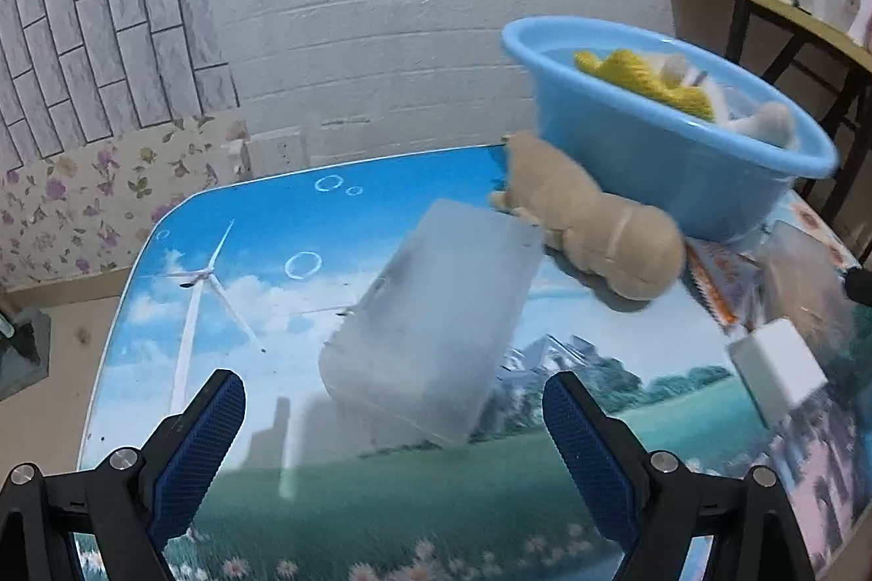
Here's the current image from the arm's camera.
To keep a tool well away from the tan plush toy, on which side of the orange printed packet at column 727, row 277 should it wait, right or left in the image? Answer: right
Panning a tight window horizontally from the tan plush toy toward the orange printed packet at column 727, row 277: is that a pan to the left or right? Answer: right
